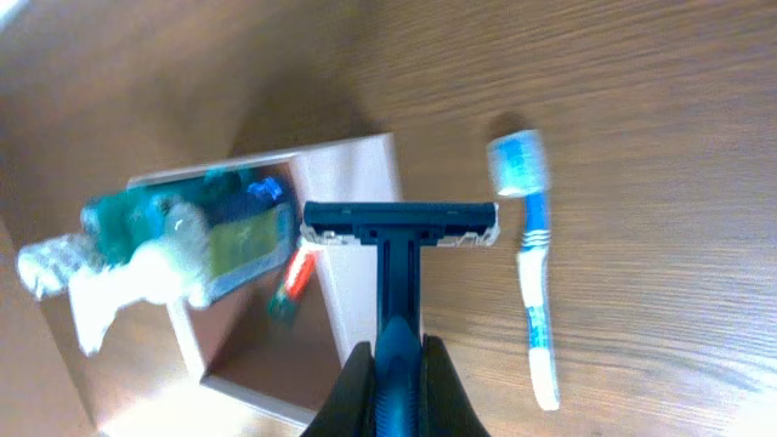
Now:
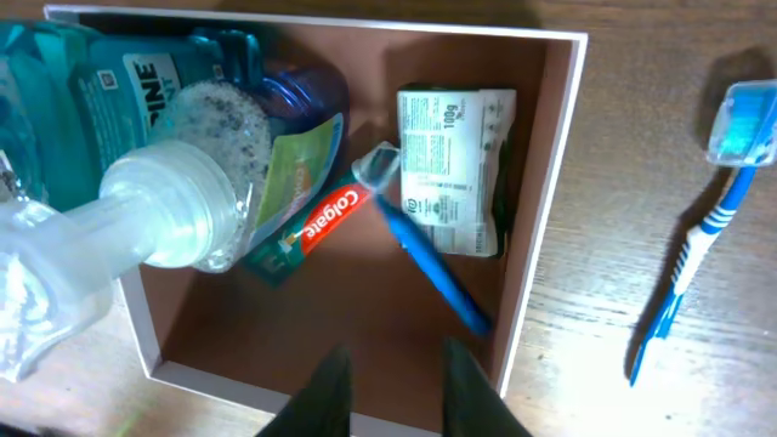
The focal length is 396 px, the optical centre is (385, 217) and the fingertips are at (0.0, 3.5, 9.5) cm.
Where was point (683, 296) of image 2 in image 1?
[542, 308]
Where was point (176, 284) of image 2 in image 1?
[216, 323]
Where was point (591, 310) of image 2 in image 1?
[488, 327]
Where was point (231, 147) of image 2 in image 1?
[188, 235]
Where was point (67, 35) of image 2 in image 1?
[129, 194]
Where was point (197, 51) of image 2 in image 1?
[202, 184]
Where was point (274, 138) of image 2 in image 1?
[212, 227]
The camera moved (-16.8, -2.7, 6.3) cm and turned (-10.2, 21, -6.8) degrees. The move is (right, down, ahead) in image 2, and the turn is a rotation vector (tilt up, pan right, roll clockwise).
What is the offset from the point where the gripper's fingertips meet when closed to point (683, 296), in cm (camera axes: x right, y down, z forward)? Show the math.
In image 1: (542, 308)
Lens distortion: small
Without the rotation = (542, 308) rotated by (10.2, -21, 6.8) degrees = (381, 240)
Parallax in x = 381 - 683 = -302 px
Pixels from centre = 381 - 385 = -4 px
Depth = (focal length * move right - pixels from centre * move ahead) / parallax = (396 * (-16.8) - (-4) * 6.3) / (-302) = (-6652.8 - (-25.2)) / (-302) = -6627.6 / (-302) = 21.9 cm
Right of the camera ≈ 16.8 cm
Down from the camera ≈ 4.4 cm
Offset = (right, down, depth) - fingertips = (16.8, 4.4, 21.9) - (0.0, 3.5, 9.5) = (16.8, 0.9, 12.4) cm
Would closing now pinch that exact spot? no
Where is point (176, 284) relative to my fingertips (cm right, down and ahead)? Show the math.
In image 1: (216, 323)
Lens distortion: small
Without the rotation = (216, 323) rotated by (10.2, -21, 6.8) degrees = (0, 233)
Parallax in x = 0 - 176 = -176 px
Pixels from centre = 0 - 385 = -385 px
Depth = (focal length * move right - pixels from centre * move ahead) / parallax = (396 * (-16.8) - (-385) * 6.3) / (-176) = (-6652.8 - (-2425.5)) / (-176) = -4227.3 / (-176) = 24.0 cm
Right of the camera = (x - centre x) * depth / focal length = (176 - 385) * 24.0 / 396 = -12.7 cm
Down from the camera = (y - centre y) * depth / focal length = (284 - 217) * 24.0 / 396 = 4.1 cm
Offset = (right, down, depth) - fingertips = (-12.7, 4.1, 24.0) - (0.0, 3.5, 9.5) = (-12.7, 0.6, 14.5) cm
Would closing now pinch that exact spot? no
